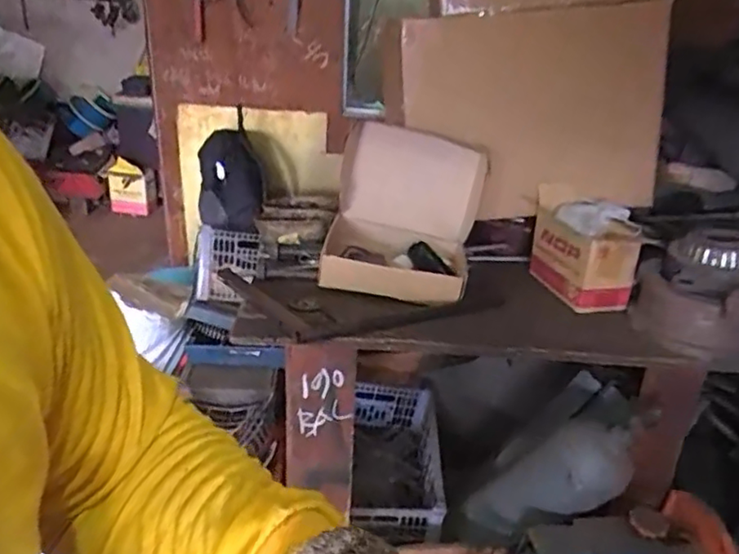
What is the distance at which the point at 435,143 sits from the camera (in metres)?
1.21

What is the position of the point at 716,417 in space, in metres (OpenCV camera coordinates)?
(0.808, 0.327, 1.422)

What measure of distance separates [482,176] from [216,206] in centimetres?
85.8

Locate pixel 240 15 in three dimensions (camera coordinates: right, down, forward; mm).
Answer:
(-369, -747, 1773)

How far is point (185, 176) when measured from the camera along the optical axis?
1990mm

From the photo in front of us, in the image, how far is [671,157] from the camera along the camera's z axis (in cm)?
202.0

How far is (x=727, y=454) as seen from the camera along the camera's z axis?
1.45 m

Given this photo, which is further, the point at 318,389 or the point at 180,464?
the point at 318,389

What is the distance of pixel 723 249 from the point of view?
1.10 metres

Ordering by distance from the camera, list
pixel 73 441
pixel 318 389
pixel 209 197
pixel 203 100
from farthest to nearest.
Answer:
pixel 203 100 > pixel 209 197 > pixel 318 389 > pixel 73 441

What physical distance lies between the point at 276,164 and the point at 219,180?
1.407ft

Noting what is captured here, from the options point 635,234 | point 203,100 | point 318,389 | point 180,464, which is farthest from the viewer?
point 203,100

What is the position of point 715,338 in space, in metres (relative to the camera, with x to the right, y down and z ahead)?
(0.591, 0.105, 1.045)

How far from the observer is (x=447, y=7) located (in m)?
1.25

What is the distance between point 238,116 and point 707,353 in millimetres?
1437

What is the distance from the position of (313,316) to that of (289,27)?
1095 millimetres

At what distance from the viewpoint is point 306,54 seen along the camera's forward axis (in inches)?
72.79

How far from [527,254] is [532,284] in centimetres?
9.4

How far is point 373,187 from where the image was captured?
4.252ft

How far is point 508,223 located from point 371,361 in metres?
0.72

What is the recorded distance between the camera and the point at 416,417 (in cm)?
163.7

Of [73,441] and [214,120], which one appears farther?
[214,120]

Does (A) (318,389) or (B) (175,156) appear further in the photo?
(B) (175,156)
